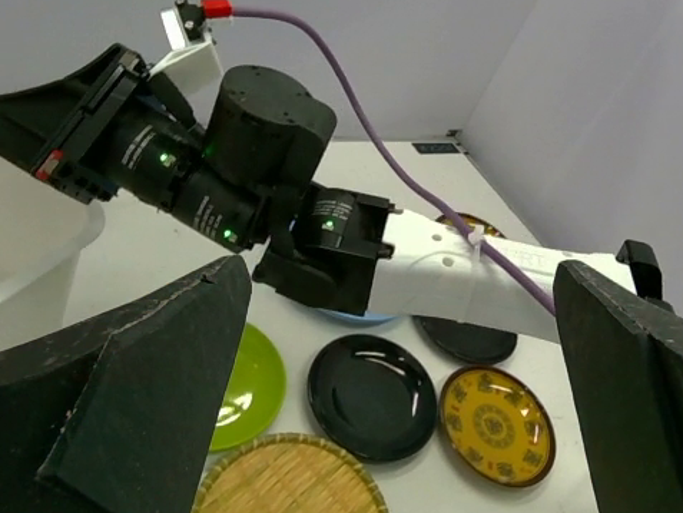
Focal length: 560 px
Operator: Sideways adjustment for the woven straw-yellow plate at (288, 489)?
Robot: left by 0.112 meters
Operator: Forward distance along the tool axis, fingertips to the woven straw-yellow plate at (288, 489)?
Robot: 0.040 meters
